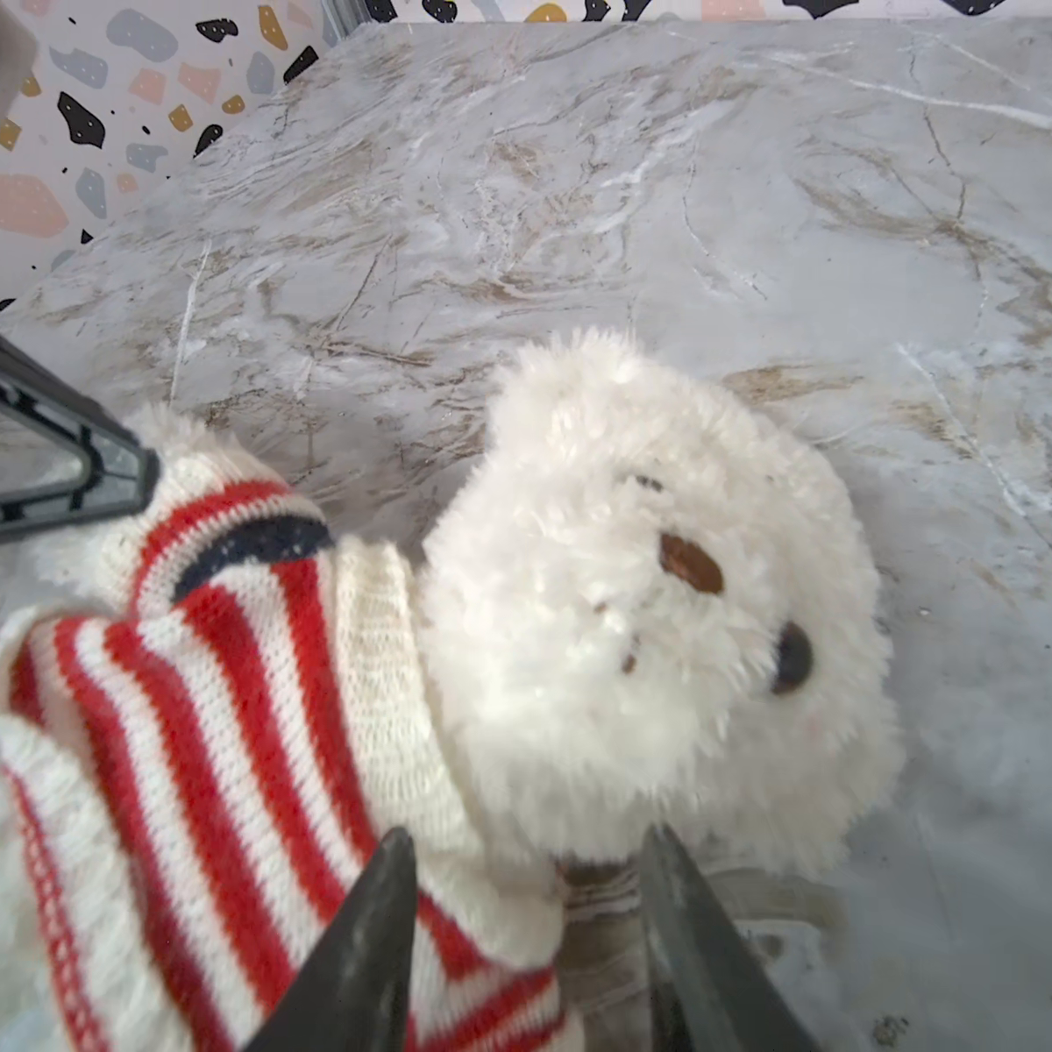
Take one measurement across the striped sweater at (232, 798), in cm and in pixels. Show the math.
Actual size ≈ 9.1 cm
Edge pixels: (26, 858), (436, 739)
Size in pixels = √((436 − 26)² + (858 − 739)²) = 427 px
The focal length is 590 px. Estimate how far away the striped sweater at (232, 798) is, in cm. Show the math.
Depth = focal length × actual size ÷ size in pixels = 590 × 9.1 ÷ 427 = 12.6 cm
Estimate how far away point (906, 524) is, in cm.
21.3
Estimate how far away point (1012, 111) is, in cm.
31.7
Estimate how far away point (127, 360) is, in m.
0.409
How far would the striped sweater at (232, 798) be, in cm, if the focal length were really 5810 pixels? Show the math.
Depth = focal length × actual size ÷ size in pixels = 5810 × 9.1 ÷ 427 = 123.8 cm
